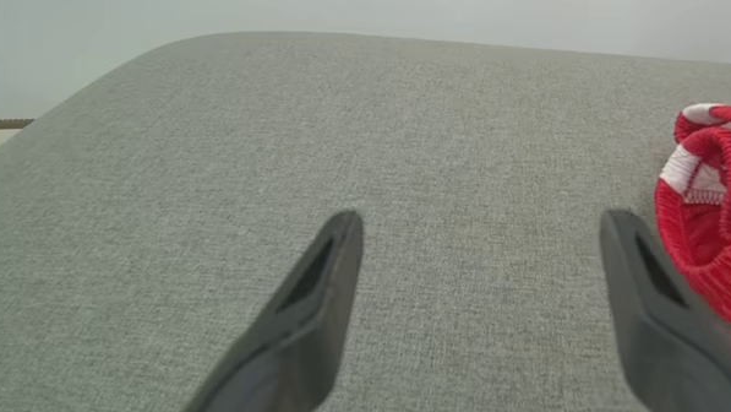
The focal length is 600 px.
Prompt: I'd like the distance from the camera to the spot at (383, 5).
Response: Depth: 58.7 cm.

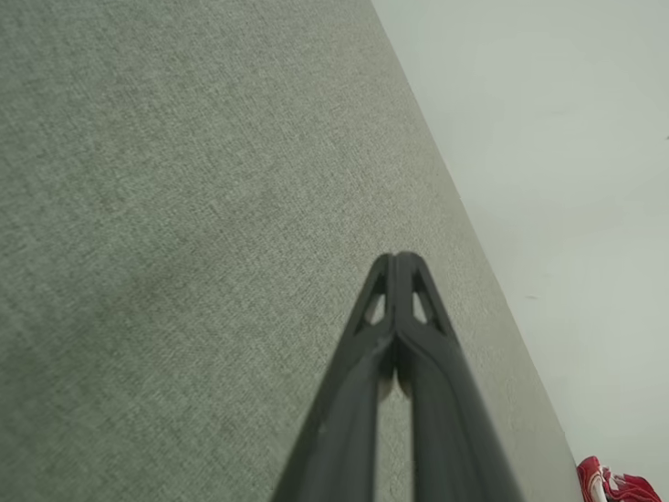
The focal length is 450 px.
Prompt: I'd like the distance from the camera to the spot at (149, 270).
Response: Depth: 13.5 cm.

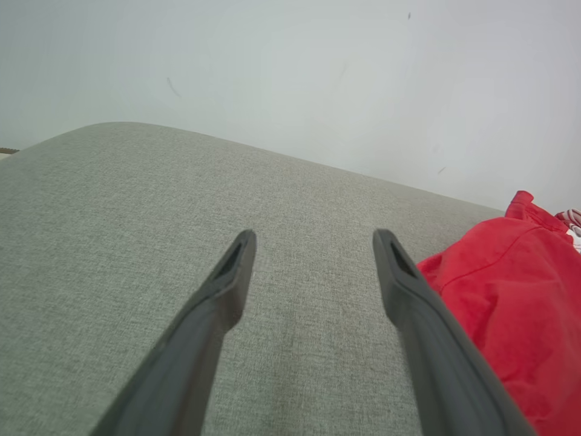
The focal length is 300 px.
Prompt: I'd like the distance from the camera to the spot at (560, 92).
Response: Depth: 49.3 cm.

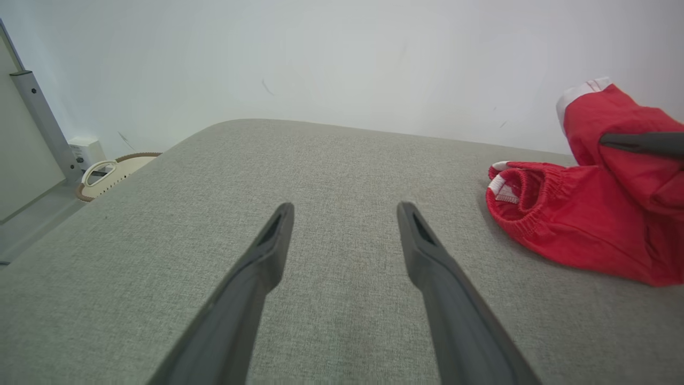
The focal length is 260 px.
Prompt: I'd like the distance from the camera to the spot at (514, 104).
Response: Depth: 55.4 cm.

